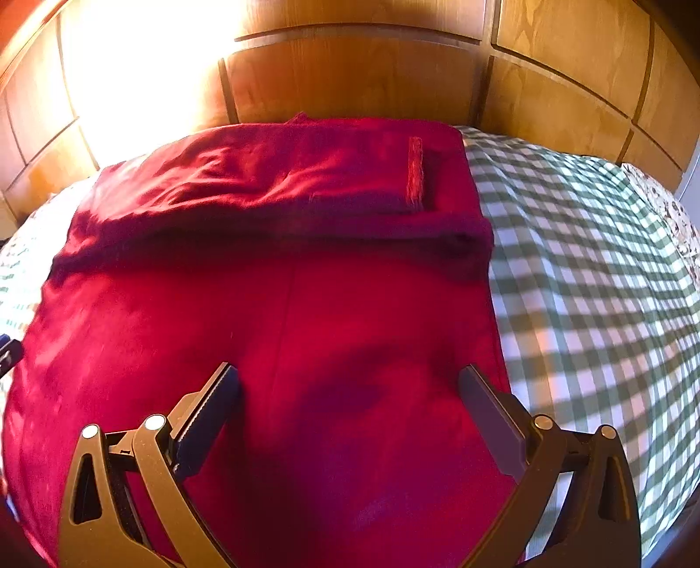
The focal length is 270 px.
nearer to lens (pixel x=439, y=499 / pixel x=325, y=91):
pixel x=439, y=499
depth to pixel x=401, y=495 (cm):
8.3
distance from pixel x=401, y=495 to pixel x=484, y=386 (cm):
5.4
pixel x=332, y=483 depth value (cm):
8.6
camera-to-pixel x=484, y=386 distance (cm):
8.7
